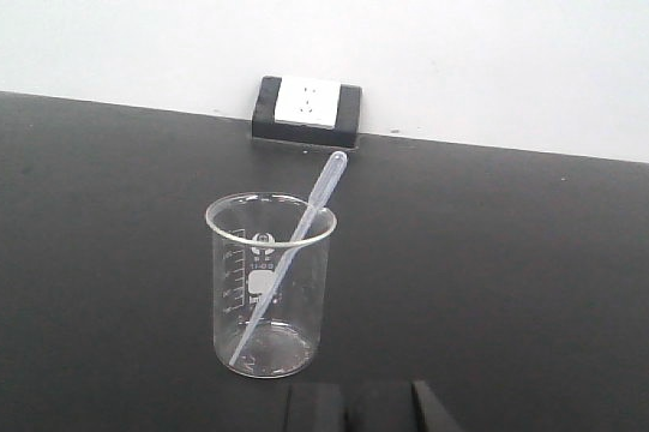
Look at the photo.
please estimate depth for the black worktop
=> 48.9 centimetres
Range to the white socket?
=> 83.4 centimetres
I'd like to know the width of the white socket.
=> 8.7 centimetres
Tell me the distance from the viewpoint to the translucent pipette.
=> 37.7 centimetres
